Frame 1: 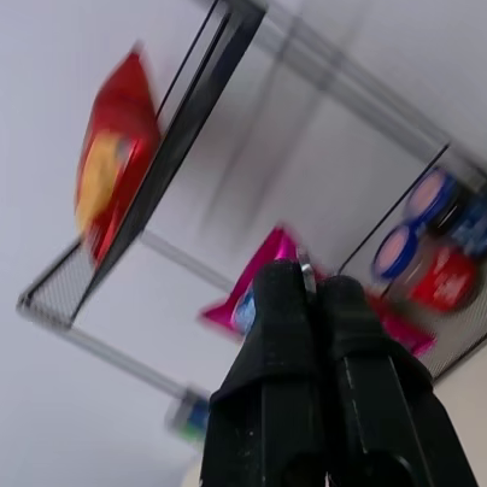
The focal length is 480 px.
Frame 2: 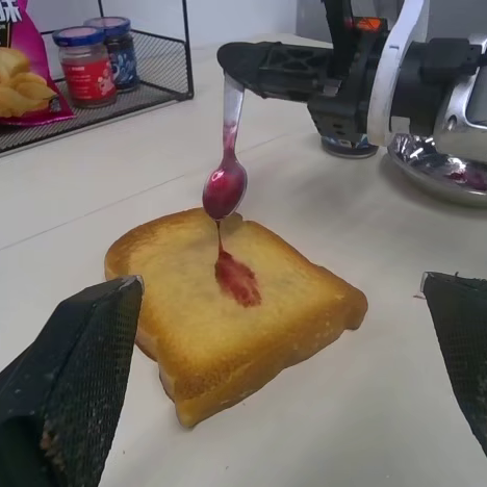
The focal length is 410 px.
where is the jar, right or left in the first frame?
right
